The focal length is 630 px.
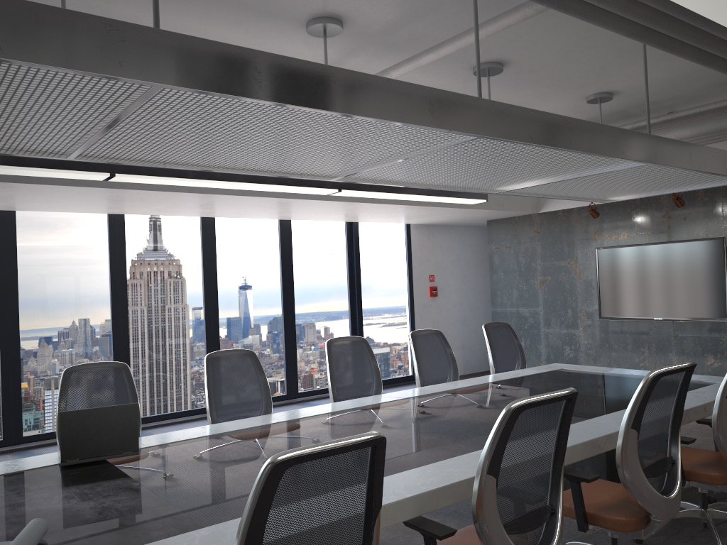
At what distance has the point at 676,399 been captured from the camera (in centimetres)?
305

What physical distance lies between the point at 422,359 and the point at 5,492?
342 cm

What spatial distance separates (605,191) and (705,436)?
2586 mm

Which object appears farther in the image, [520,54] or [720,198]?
[720,198]

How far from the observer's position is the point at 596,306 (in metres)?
8.48

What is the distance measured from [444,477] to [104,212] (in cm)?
570

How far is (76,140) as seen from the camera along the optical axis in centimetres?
294

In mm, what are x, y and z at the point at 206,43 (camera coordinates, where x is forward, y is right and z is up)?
(2261, -562, 822)

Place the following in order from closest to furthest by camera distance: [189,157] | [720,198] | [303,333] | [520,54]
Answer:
[189,157] < [520,54] < [720,198] < [303,333]

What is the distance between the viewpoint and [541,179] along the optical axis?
15.5 feet

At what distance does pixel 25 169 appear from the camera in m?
4.20

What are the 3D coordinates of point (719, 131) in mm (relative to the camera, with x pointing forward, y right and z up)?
(5550, 3139, 1242)

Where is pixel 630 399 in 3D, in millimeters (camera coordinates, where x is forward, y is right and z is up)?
(4188, 1773, -843)

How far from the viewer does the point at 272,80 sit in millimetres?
2419

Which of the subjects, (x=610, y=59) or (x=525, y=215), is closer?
(x=610, y=59)

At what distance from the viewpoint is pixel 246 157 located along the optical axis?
11.4ft

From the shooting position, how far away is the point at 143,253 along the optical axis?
25.1ft

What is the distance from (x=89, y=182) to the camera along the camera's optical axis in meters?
5.45

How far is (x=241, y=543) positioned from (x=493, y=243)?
28.4 ft

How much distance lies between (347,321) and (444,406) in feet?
17.3

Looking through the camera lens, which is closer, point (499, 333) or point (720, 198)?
point (499, 333)

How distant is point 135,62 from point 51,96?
1.39ft

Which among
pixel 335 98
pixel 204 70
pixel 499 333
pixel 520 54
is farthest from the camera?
pixel 499 333
